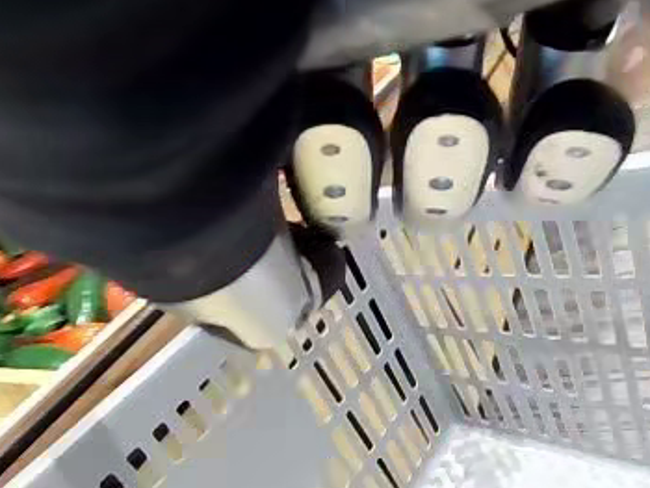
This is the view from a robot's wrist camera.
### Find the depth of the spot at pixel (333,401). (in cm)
The spot at pixel (333,401) sits about 30 cm away.

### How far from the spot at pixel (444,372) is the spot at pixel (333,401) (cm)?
It comes to 9 cm.

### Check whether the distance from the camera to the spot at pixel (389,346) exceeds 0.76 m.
no

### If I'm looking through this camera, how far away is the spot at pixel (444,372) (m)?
About 0.35 m.

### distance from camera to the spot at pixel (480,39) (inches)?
I'd estimate 4 in.

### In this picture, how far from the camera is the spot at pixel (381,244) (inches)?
12 in.

